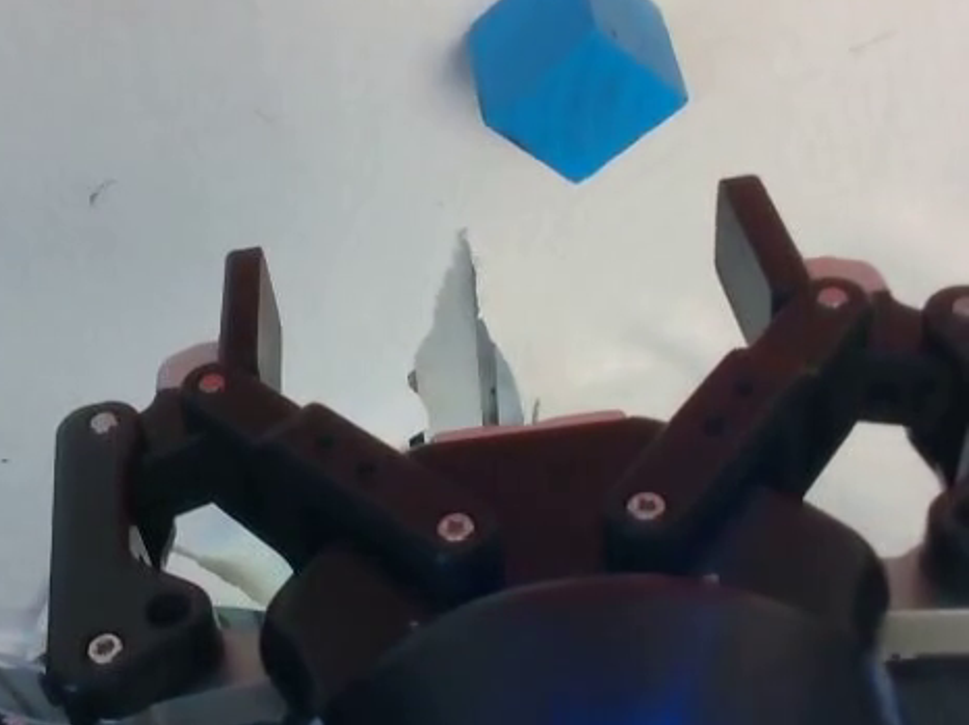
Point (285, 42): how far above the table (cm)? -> It's 0.0 cm up.
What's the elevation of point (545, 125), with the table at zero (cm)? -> It's 5.3 cm up.
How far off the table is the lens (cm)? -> It's 38.0 cm up.
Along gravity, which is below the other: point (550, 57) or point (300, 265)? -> It's point (300, 265).
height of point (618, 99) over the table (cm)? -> Its height is 5.3 cm.
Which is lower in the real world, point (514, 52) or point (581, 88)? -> Point (514, 52) is lower.
